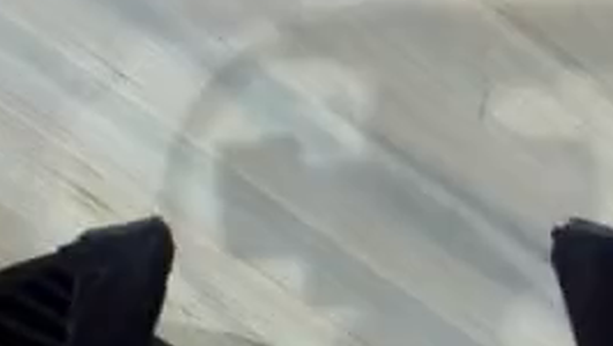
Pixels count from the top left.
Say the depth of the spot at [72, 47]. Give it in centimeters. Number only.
42.3
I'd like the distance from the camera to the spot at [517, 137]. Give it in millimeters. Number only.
432
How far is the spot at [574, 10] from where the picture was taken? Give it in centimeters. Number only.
41.8
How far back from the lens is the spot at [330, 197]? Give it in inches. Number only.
17.3
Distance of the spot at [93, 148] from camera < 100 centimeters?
yes
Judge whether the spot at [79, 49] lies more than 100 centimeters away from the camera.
no
